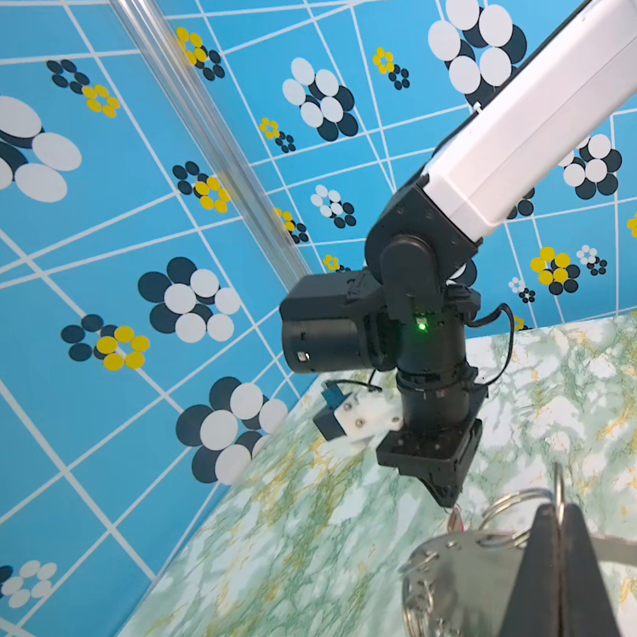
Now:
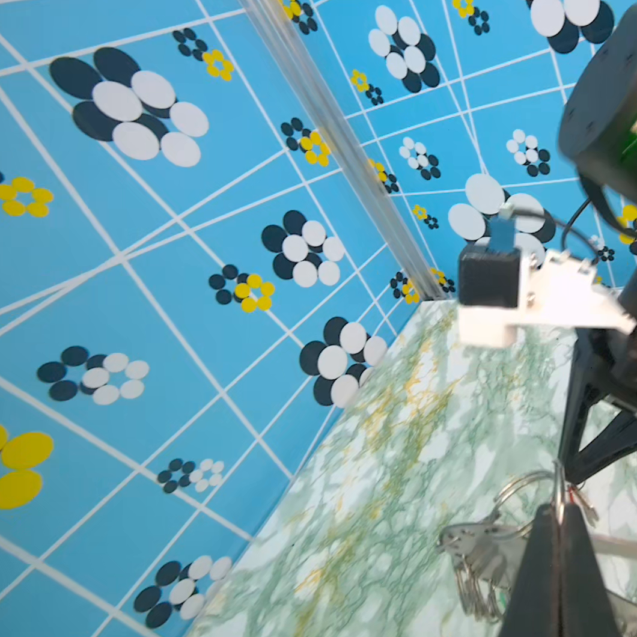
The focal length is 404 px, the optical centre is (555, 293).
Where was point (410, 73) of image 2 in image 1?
[326, 122]
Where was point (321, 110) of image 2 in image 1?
[222, 156]
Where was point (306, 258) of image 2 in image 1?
[193, 310]
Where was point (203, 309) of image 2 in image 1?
[50, 367]
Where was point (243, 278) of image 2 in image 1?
[108, 331]
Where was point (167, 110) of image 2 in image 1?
[28, 140]
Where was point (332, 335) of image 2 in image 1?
[220, 398]
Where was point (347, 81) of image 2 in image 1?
[254, 128]
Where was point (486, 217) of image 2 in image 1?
hidden
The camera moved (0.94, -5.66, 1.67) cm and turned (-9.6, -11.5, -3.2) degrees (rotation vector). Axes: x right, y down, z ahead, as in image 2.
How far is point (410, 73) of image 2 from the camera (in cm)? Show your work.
Same point in image 1: (326, 122)
Lens distortion: small, but non-square pixels can throw off triangulation
Depth by eye ≈ 62.3 cm
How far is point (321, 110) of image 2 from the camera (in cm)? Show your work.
Same point in image 1: (222, 156)
Lens distortion: small, but non-square pixels can throw off triangulation
Depth by eye ≈ 67.0 cm
